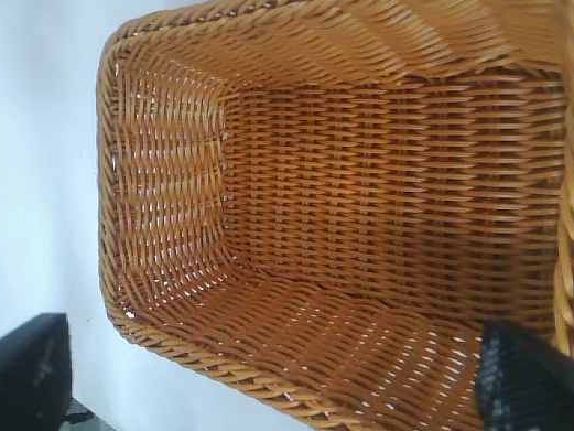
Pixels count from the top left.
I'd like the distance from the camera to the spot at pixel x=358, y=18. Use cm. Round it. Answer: 23 centimetres
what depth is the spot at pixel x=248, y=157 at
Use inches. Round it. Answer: 14 inches
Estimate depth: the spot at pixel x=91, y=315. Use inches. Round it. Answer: 21 inches
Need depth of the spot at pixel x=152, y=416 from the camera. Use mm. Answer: 476 millimetres
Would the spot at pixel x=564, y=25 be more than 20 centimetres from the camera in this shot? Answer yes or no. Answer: No
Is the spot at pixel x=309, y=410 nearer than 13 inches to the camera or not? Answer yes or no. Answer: Yes
